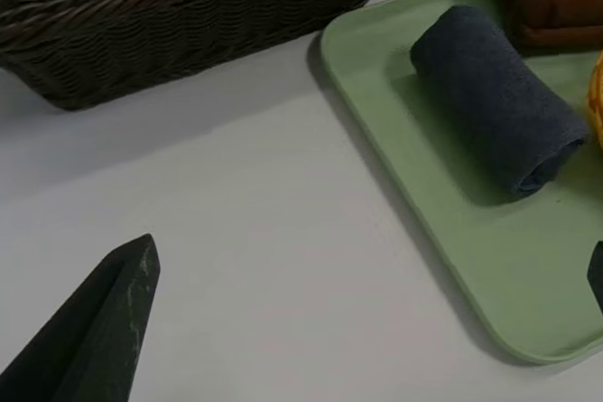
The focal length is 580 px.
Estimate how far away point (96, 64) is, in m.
0.327
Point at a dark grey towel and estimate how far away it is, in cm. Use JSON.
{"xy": [522, 128], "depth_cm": 31.9}
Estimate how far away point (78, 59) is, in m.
0.316
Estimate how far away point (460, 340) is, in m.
0.318
